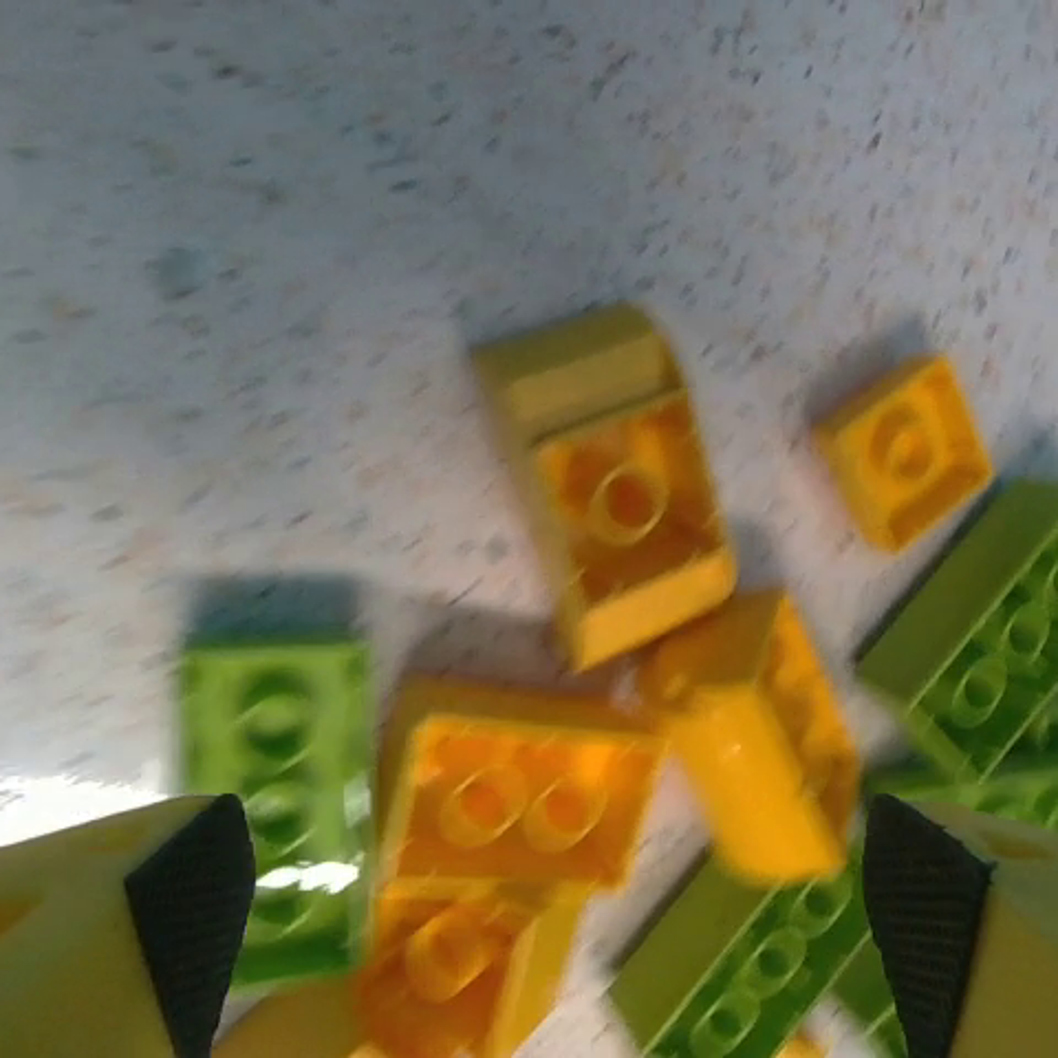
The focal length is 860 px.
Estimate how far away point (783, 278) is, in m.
0.175
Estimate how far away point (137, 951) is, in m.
0.070
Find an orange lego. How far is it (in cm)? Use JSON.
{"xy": [902, 446], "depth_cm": 18.3}
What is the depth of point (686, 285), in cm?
16.8
